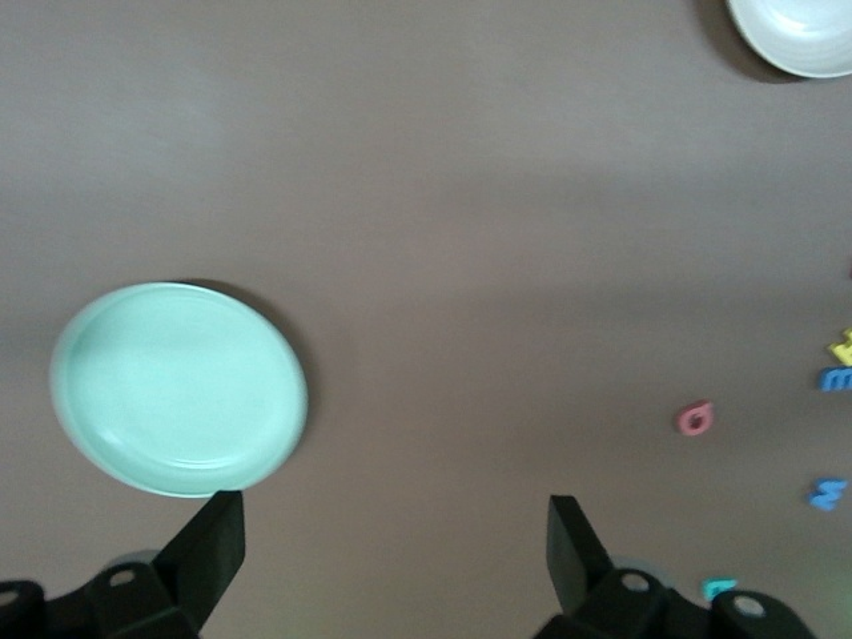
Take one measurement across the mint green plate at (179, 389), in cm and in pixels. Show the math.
Real span ≈ 20.4 cm
Edges: (52, 389), (305, 389)
Span in the image = 305 - 52 = 253 px
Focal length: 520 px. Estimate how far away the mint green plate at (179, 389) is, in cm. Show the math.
Distance = focal length * real span / span in the image = 520 * 20.4 / 253 = 41.9 cm
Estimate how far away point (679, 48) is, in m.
0.42
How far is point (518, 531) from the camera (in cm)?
54.8
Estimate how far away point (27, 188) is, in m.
0.40
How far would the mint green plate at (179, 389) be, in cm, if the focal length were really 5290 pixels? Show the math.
Distance = focal length * real span / span in the image = 5290 * 20.4 / 253 = 426.5 cm
